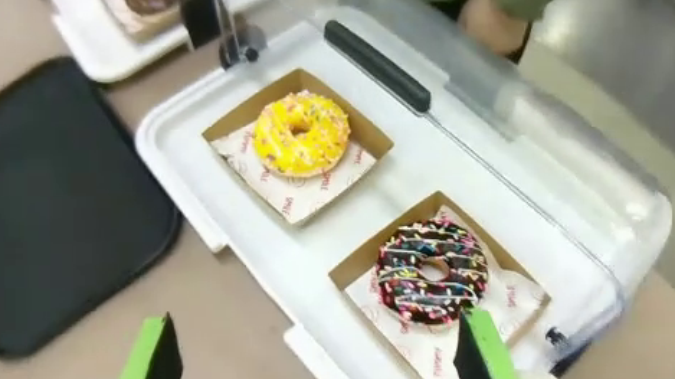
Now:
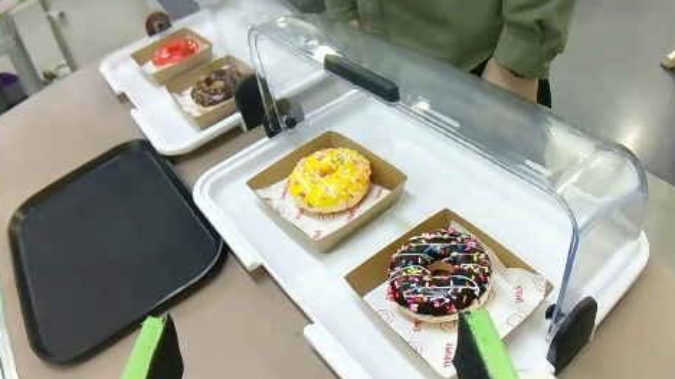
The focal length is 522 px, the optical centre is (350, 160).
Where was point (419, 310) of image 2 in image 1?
[412, 318]
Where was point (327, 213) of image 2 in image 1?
[298, 178]
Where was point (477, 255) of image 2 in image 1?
[475, 259]
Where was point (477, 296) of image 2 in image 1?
[474, 305]
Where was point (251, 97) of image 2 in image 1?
[201, 11]
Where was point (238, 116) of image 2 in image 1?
[184, 32]
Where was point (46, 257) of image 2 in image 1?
out of view
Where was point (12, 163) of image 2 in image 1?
out of view
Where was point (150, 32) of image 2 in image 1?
out of view
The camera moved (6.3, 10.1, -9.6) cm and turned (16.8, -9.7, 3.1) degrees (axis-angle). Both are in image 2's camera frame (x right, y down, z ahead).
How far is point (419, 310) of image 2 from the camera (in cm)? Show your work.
Match in image 1: (412, 318)
Lens distortion: small
With the camera's turn undone = (412, 318) rotated by (-16.8, 9.7, -3.1) degrees = (537, 512)
Parallax in y = 512 - 310 = 202 px
Pixels from centre = 512 - 160 = 352 px
Depth = (focal length × move down - pixels from centre × move ahead) / parallax = (522 × 10.1 - 352 × (-9.6)) / 202 = (5272.2 - (-3379.2)) / 202 = 8651.4 / 202 = 42.8 cm
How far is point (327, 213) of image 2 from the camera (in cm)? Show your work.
Match in image 1: (298, 178)
Lens distortion: small
With the camera's turn undone = (298, 178) rotated by (-16.8, 9.7, -3.1) degrees = (392, 338)
Parallax in y = 338 - 213 = 125 px
Pixels from centre = 338 - 160 = 178 px
Depth = (focal length × move down - pixels from centre × move ahead) / parallax = (522 × 10.1 - 178 × (-9.6)) / 125 = (5272.2 - (-1708.8)) / 125 = 6981 / 125 = 55.8 cm
